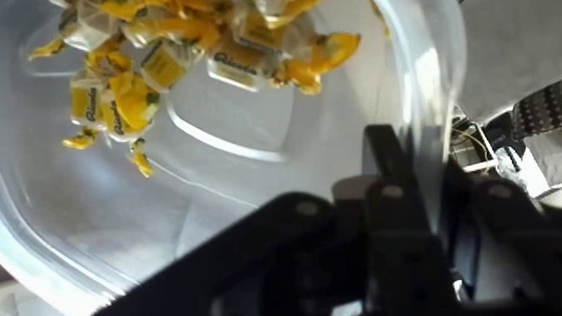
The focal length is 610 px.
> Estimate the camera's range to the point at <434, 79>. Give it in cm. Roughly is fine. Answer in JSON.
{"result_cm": 14}
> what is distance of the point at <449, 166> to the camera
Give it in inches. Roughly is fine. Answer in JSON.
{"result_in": 6}
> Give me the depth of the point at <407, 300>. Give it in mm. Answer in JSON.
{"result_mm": 89}
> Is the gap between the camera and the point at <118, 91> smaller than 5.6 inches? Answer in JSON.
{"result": false}
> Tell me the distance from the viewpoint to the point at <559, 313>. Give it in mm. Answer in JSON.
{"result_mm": 86}
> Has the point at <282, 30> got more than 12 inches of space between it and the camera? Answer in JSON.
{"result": false}
